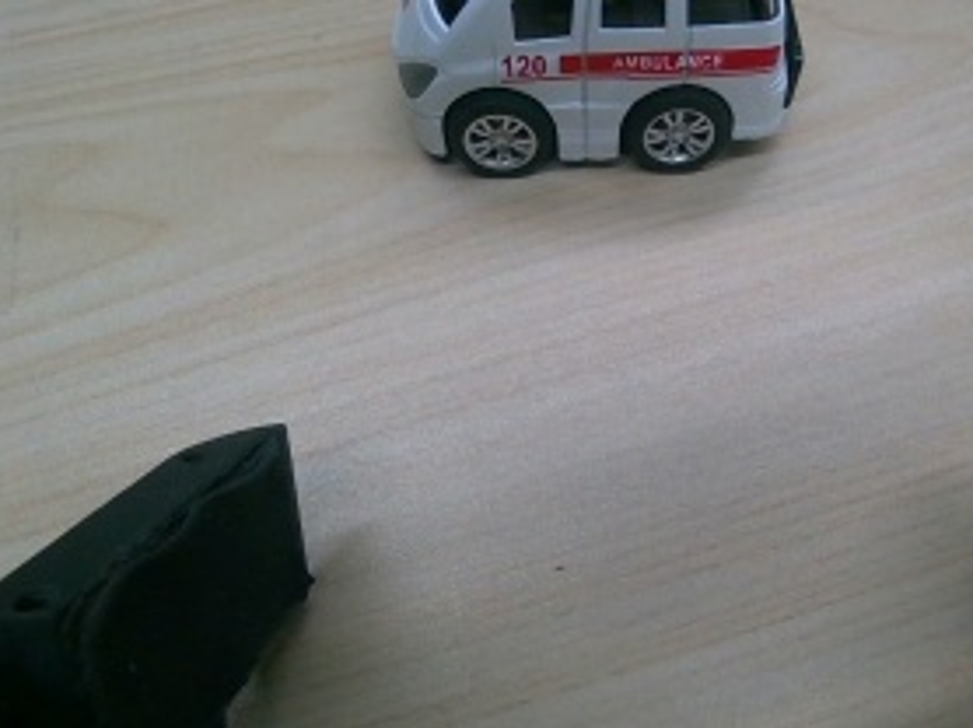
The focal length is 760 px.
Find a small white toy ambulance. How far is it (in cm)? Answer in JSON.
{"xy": [575, 78], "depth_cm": 11.1}
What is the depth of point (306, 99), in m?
0.136
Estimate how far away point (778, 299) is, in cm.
11.6
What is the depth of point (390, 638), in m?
0.094
